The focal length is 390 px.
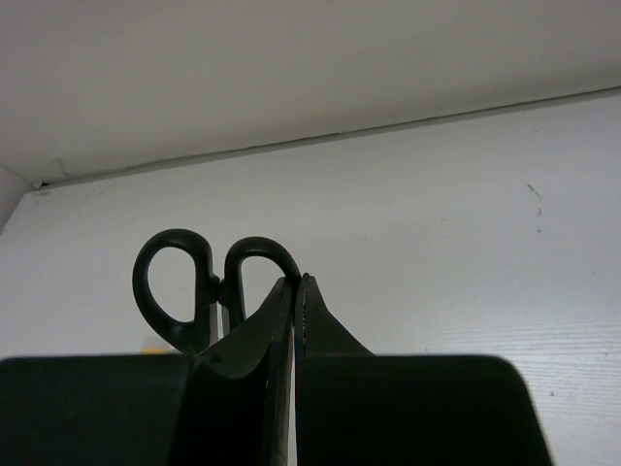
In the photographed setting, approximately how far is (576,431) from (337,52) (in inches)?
16.71

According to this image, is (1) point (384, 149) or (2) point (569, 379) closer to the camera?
(2) point (569, 379)

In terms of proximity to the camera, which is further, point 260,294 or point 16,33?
point 16,33

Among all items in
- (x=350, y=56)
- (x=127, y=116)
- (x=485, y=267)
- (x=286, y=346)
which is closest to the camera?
(x=286, y=346)

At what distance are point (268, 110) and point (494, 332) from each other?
0.387 metres

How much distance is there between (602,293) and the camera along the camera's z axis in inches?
12.71

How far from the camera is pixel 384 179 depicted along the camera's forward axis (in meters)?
0.463

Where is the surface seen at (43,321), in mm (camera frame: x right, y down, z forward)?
(-366, 117, 515)

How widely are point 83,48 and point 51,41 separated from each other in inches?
1.50

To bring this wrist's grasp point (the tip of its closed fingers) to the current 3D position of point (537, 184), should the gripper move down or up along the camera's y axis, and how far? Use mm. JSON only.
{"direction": "up", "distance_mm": 72}

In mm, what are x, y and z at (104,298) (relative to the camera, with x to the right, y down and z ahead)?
(-276, 83, 504)

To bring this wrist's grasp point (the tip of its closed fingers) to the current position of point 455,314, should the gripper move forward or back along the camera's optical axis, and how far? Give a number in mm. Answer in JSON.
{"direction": "forward", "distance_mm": 203}

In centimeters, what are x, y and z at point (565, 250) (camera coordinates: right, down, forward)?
(23.4, 1.4, 35.1)

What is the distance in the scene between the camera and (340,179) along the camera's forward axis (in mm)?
485

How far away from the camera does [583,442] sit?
27.5 cm

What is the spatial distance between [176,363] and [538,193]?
43.5 centimetres

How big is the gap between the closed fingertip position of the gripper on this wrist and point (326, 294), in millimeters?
260

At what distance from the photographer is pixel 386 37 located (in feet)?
1.375

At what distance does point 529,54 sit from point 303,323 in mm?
461

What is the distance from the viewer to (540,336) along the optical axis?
0.320m

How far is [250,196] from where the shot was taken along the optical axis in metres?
0.518

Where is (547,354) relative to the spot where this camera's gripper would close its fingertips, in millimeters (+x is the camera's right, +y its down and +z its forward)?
(198, 78, 162)

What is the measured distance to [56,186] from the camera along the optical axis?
0.699 metres

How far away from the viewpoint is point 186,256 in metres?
0.498

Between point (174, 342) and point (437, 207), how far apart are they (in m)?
0.338

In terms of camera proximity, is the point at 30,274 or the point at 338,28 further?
the point at 30,274

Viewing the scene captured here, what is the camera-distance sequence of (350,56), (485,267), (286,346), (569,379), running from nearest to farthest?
(286,346) < (569,379) < (485,267) < (350,56)
